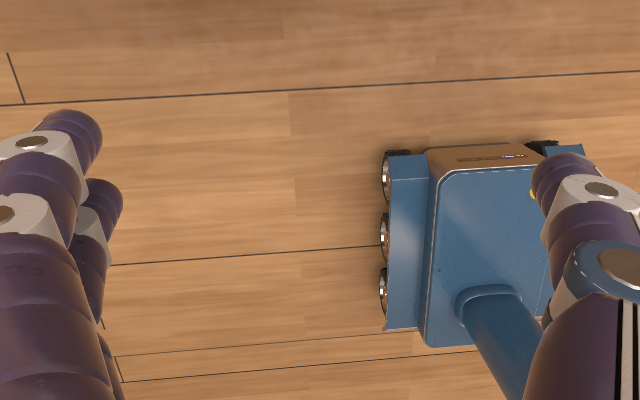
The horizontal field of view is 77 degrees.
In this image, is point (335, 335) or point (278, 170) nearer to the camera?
point (278, 170)

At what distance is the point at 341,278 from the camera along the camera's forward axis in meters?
1.39

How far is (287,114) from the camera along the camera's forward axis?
44.62 inches

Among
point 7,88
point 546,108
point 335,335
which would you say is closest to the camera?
point 7,88

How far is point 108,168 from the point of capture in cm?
116.1

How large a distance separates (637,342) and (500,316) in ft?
3.44

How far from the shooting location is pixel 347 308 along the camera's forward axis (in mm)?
1448

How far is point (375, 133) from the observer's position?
1.18 meters

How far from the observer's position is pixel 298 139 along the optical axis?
1.17 meters

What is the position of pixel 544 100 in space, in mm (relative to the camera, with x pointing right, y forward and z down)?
(650, 1172, -288)

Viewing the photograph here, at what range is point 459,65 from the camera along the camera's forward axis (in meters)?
1.11

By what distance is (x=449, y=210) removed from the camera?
1.00 meters

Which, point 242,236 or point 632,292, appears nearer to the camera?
point 632,292

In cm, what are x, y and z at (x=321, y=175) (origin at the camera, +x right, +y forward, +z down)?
(0.5, 122.0, -7.4)

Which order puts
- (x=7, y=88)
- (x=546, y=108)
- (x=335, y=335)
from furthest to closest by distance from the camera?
(x=335, y=335) → (x=546, y=108) → (x=7, y=88)

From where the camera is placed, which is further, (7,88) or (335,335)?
(335,335)

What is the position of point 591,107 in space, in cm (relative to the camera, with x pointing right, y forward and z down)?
(80.0, 119.2, -27.2)

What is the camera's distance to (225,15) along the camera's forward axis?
101.5 centimetres

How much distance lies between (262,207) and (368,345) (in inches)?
27.51

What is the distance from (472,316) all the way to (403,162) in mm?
431

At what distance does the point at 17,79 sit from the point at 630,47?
1.65 meters

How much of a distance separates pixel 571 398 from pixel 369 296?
1.42 meters

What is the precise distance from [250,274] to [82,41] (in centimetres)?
81.6
